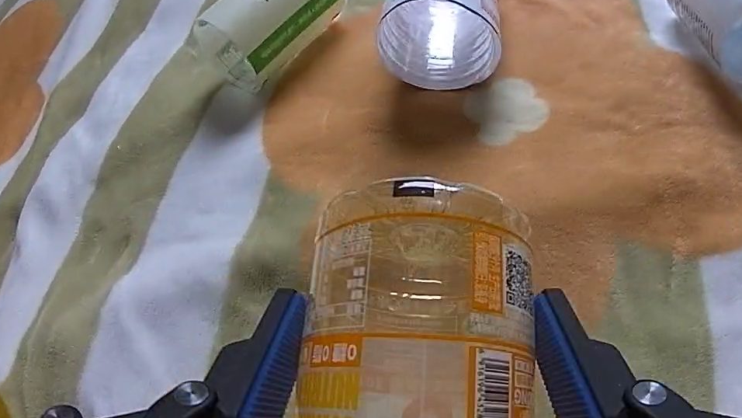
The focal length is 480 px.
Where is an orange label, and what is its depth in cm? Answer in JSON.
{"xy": [486, 246], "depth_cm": 10.1}
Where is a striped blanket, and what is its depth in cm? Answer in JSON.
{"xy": [46, 207], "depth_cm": 26.0}
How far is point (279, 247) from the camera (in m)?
0.21
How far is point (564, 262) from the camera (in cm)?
18.8
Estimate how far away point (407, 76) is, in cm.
25.0
